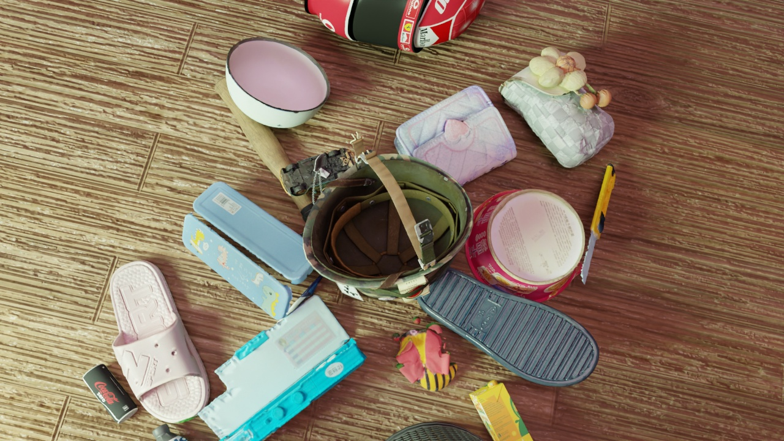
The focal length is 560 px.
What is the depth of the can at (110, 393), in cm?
76.5
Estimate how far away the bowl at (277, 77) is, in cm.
84.3
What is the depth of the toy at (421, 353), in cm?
79.1
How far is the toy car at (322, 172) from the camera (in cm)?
81.2
